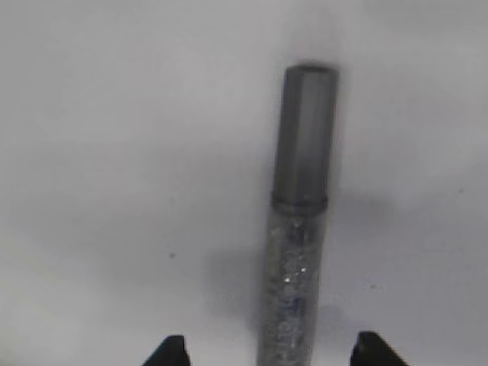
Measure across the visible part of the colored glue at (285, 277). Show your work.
Actual size ≈ 1.5 cm
Edges: (261, 275), (319, 282)
Size in the image = √((319 - 261)² + (282 - 275)²) = 58 px
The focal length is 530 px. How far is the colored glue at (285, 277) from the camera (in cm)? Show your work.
Depth = focal length · actual size / size in the image = 530 · 1.5 / 58 = 13.7 cm
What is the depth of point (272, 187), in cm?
13.4
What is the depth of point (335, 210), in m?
0.134
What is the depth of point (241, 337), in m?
0.154
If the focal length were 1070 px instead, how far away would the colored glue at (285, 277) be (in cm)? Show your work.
Depth = focal length · actual size / size in the image = 1070 · 1.5 / 58 = 27.7 cm
